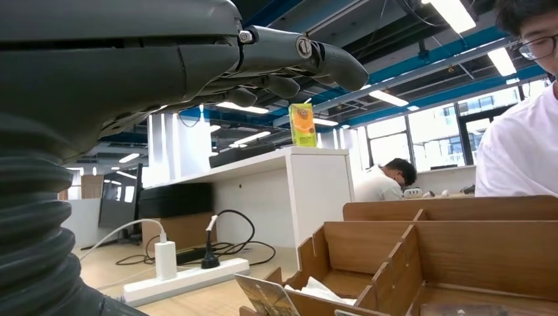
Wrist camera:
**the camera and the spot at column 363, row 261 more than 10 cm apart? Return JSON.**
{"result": true}

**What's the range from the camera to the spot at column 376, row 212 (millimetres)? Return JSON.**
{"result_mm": 292}

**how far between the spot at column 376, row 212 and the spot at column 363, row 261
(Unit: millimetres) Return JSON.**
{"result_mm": 52}

